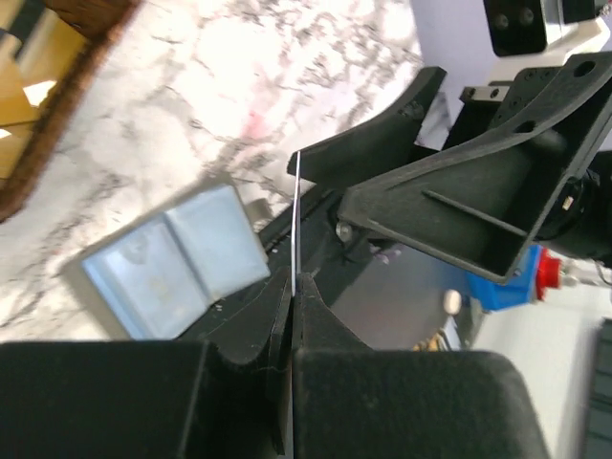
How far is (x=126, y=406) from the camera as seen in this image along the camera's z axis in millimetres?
30

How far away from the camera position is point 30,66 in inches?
9.36

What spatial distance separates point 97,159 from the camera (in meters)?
0.277

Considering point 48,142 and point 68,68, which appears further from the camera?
point 68,68

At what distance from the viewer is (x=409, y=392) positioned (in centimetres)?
3.0

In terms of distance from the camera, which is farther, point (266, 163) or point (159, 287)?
point (266, 163)

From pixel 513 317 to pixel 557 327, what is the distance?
24.0 centimetres

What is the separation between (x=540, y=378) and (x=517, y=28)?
8.184 ft

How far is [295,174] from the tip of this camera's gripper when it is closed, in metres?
0.103

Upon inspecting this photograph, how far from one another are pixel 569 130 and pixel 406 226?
7.7 centimetres

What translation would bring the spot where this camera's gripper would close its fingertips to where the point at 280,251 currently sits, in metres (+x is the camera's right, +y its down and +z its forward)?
(-0.025, 0.000, 0.277)

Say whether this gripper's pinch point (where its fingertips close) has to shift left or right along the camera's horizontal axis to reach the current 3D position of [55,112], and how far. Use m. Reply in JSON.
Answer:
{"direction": "left", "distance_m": 0.147}

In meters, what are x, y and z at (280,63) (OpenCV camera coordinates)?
(-0.031, -0.186, 0.408)

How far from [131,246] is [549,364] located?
256.9cm

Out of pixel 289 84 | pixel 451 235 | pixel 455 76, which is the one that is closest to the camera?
pixel 451 235

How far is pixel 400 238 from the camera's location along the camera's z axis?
0.516 feet

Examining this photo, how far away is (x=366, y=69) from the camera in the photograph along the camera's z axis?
53.0 centimetres

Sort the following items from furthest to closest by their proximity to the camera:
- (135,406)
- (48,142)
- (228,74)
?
1. (228,74)
2. (48,142)
3. (135,406)

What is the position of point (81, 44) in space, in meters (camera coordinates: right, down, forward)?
(-0.159, -0.133, 0.260)

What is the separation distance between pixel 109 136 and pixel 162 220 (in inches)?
2.93

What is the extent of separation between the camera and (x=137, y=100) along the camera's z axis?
0.296m

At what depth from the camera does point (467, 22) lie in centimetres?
60.4

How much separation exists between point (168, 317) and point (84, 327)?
6.2cm

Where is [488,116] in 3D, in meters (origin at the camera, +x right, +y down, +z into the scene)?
(0.108, -0.071, 0.223)

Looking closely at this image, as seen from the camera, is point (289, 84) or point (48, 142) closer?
point (48, 142)

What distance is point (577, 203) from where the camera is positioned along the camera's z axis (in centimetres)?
21.4

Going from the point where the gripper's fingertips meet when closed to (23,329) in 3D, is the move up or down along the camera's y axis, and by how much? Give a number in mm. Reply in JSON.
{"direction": "down", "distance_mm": 45}
